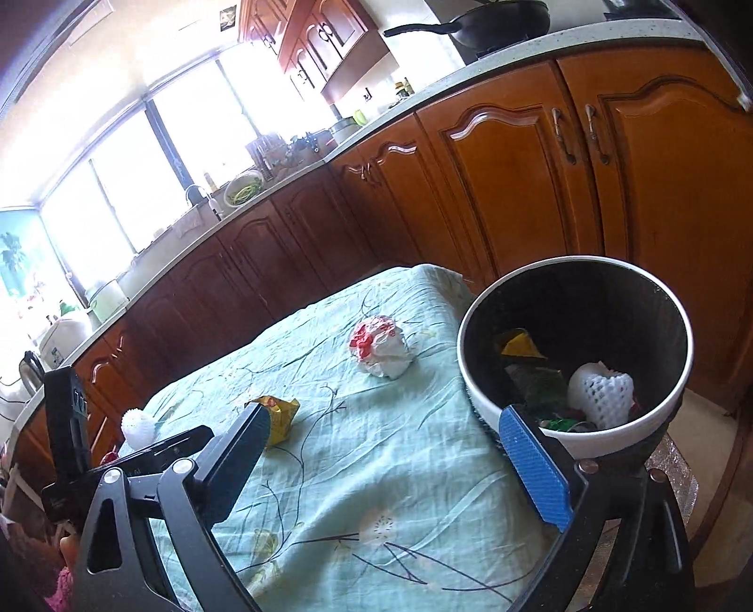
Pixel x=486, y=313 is 2.0 cm above the table.
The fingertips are 9.2 cm off the table.
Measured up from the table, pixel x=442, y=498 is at 0.0 cm.
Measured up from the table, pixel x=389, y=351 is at 2.8 cm.
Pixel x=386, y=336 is 4.2 cm above the table.
